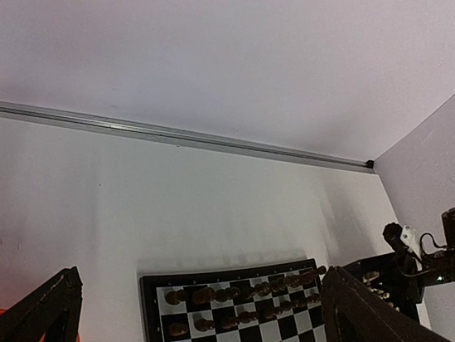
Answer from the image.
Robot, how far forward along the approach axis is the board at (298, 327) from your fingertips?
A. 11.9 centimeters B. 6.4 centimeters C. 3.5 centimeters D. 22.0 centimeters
A. 11.9 centimeters
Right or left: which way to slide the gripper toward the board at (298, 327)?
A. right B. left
A. right
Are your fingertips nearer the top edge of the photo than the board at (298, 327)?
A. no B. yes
B. yes
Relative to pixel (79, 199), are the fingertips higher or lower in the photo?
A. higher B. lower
B. lower
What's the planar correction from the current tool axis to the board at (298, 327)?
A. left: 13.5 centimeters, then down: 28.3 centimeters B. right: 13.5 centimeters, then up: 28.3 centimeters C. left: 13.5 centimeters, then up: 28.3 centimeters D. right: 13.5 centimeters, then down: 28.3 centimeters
D. right: 13.5 centimeters, then down: 28.3 centimeters
